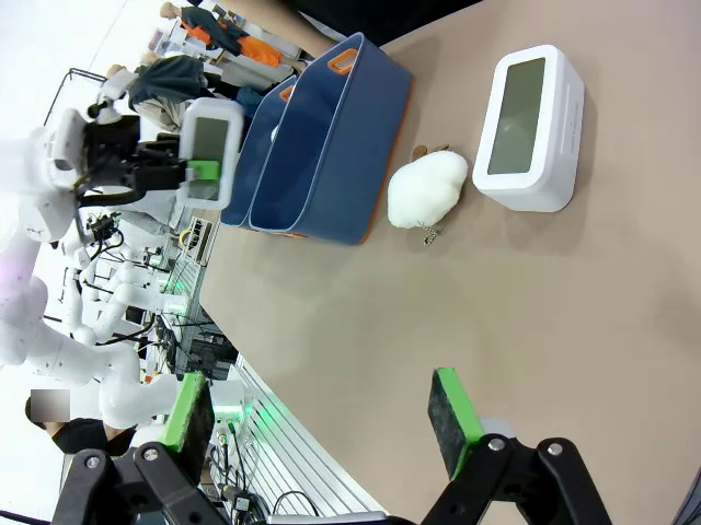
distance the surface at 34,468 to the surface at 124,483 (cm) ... 419.0
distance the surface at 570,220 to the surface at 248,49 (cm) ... 252.8
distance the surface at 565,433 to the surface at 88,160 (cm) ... 54.3
